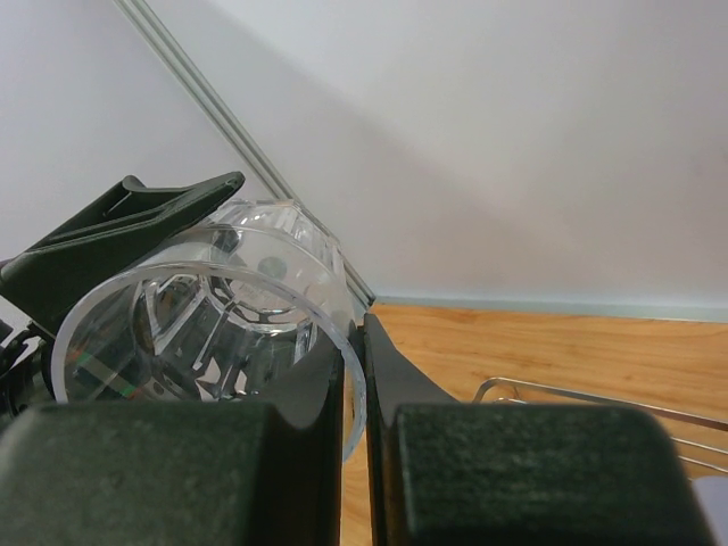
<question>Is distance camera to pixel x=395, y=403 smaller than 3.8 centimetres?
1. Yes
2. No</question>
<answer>2.</answer>
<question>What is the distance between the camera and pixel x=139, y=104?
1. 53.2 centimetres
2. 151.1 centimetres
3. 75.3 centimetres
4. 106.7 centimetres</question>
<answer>3.</answer>
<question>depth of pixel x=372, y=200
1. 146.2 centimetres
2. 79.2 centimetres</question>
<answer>2.</answer>
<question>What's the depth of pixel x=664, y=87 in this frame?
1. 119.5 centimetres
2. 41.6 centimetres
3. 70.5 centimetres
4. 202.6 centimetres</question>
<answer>2.</answer>
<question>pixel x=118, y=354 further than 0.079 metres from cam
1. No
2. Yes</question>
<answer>2.</answer>
